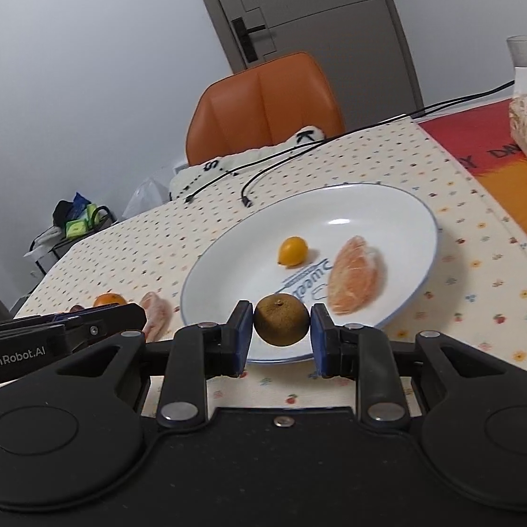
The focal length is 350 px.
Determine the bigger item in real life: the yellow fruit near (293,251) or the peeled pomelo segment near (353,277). peeled pomelo segment
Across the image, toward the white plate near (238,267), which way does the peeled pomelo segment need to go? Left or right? left
